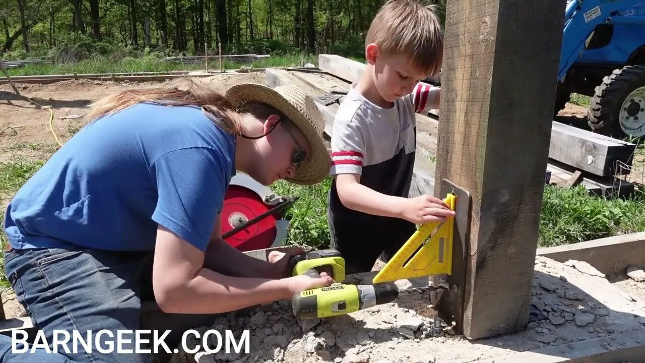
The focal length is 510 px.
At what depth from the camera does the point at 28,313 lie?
184cm

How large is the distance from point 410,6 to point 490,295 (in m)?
1.12

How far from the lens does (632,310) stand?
1956 mm

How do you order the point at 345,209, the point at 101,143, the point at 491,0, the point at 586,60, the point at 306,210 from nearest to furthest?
the point at 491,0 < the point at 101,143 < the point at 345,209 < the point at 306,210 < the point at 586,60

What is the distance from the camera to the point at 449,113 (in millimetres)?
1667

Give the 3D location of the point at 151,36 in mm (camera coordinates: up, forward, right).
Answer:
(9603, 33500, -11306)

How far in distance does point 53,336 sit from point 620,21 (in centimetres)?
674

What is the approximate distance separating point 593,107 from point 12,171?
6175mm

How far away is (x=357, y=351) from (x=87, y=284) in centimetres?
94

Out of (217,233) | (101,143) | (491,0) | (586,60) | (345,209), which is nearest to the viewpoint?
(491,0)

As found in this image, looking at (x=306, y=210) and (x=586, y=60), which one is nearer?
(x=306, y=210)

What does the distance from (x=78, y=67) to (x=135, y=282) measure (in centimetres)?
1244

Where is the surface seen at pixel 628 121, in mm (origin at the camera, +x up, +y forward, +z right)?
(691, 5848, 3542)

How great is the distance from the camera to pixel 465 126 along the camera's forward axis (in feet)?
5.18

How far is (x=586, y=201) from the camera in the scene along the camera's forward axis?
11.3 feet

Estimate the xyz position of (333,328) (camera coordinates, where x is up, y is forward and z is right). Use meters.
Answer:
(-0.54, 1.83, 0.04)

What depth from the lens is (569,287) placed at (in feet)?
6.93

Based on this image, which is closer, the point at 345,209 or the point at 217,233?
the point at 217,233

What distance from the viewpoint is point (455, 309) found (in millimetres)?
1815

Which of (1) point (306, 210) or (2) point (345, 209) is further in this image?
(1) point (306, 210)

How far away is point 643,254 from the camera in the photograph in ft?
8.96

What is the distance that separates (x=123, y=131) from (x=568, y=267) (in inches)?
78.1

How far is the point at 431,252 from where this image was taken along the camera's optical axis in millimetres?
1748
